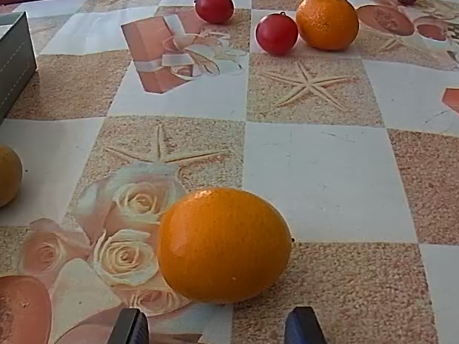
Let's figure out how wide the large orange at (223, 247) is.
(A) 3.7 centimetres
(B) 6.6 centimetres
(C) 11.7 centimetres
(A) 3.7 centimetres

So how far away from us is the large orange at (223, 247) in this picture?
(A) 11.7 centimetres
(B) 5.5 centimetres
(A) 11.7 centimetres

